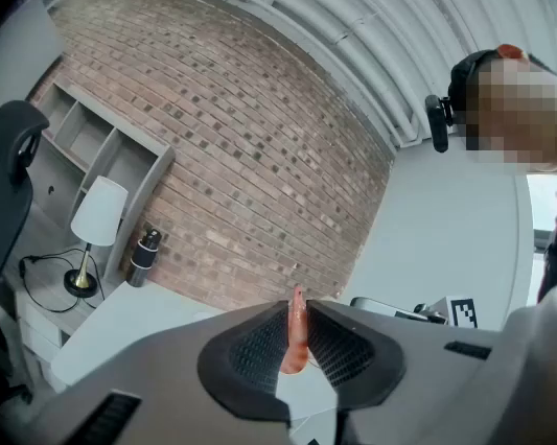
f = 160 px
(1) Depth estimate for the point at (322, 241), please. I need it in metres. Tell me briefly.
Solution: Depth: 1.013 metres.
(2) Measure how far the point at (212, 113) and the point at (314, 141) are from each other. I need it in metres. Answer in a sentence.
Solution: I'd say 0.614 metres.
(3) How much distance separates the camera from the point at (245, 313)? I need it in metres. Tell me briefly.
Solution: About 0.088 metres from the camera.
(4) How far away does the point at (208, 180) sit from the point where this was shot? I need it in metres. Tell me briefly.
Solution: 0.730 metres.
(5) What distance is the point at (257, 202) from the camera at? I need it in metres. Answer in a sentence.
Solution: I'd say 0.831 metres.
